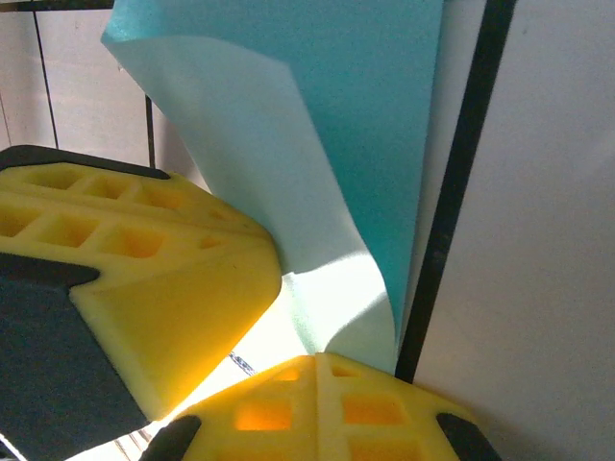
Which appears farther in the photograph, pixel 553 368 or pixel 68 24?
pixel 68 24

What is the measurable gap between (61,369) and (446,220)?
72mm

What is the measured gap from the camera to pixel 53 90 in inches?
6.90

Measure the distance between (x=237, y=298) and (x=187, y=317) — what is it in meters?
0.012

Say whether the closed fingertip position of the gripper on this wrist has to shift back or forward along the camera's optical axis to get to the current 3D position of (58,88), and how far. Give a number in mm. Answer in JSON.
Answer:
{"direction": "forward", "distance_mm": 77}

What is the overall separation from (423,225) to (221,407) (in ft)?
0.158

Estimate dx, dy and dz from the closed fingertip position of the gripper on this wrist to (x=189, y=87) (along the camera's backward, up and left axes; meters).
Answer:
(0.000, 0.071, 0.031)

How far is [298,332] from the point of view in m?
0.096

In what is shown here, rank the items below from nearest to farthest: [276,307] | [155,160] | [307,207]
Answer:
1. [307,207]
2. [276,307]
3. [155,160]

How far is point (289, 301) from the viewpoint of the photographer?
9.5 cm

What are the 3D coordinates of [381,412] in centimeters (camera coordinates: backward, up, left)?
(-7.2, -3.4, -1.4)

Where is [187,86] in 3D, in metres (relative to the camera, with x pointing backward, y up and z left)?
(-0.094, 0.037, 0.030)

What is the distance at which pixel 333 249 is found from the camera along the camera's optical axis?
7.8 centimetres

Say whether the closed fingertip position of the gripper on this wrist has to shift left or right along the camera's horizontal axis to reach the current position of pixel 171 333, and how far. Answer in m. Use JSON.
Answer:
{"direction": "left", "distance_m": 0.027}

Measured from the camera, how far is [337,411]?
6.5 centimetres

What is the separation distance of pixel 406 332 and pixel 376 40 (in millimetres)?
53

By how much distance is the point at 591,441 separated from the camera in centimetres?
5.6

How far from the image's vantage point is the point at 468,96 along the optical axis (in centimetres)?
5.6

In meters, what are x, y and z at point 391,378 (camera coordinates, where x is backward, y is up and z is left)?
(-0.076, -0.029, -0.017)

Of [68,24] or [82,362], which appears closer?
[82,362]

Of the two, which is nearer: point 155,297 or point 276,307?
point 155,297

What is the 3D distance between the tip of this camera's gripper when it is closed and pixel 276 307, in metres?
0.020

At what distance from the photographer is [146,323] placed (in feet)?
0.218

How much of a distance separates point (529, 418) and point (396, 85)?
0.193ft

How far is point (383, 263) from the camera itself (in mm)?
72

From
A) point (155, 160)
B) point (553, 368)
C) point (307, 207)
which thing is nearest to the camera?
point (553, 368)

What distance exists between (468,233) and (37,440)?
3.58 inches
